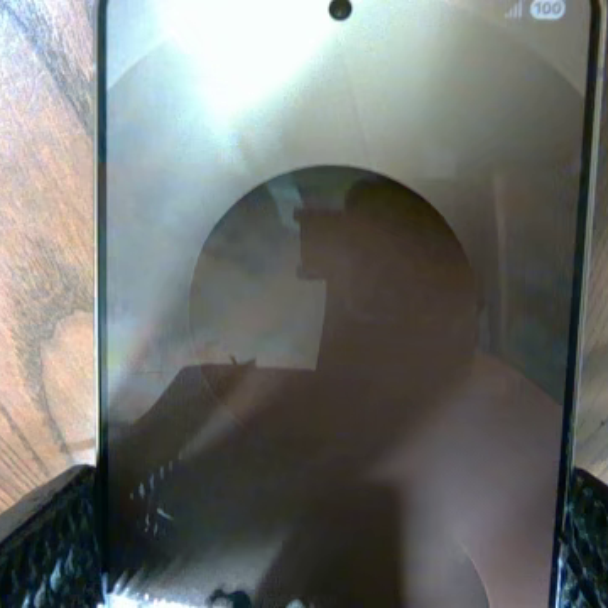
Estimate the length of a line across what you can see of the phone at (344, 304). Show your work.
Actual size ≈ 7.8 cm
Opposite edges: (98, 304), (581, 304)
Apparent size = 581 − 98 = 483 px
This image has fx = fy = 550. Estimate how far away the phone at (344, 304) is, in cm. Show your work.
Depth = focal length × actual size / apparent size = 550 × 7.8 / 483 = 8.9 cm
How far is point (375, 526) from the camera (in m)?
0.097
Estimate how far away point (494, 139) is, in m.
0.081
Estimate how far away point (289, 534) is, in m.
0.098
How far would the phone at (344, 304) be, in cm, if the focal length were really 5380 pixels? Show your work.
Depth = focal length × actual size / apparent size = 5380 × 7.8 / 483 = 86.9 cm
